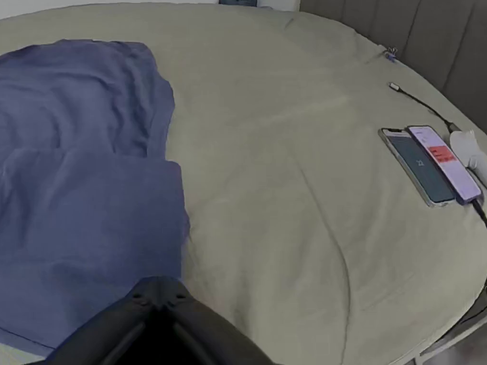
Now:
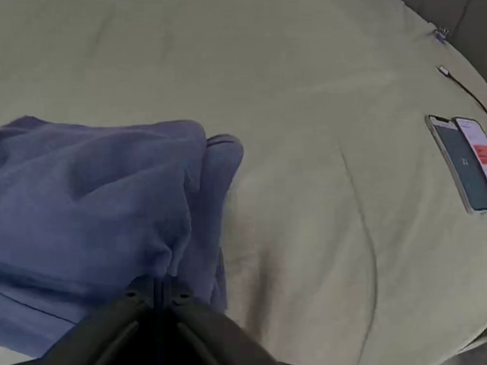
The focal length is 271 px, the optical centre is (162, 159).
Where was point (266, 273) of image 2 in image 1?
[245, 277]
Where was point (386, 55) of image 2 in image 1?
[339, 80]
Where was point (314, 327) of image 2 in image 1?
[296, 320]
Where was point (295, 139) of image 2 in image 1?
[258, 162]
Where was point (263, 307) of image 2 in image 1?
[246, 307]
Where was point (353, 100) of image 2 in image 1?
[308, 123]
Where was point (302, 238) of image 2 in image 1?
[273, 245]
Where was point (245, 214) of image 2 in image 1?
[220, 229]
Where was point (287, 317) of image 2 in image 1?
[269, 313]
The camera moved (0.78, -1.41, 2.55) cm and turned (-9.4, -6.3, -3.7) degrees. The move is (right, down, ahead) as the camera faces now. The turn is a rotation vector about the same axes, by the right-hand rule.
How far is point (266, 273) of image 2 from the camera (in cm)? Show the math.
Same point in image 1: (245, 277)
Lens distortion: too large to triangulate
Depth by eye ~ 15.7 cm
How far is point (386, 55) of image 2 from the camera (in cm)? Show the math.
Same point in image 1: (339, 80)
Lens distortion: too large to triangulate
Depth by eye ~ 31.3 cm
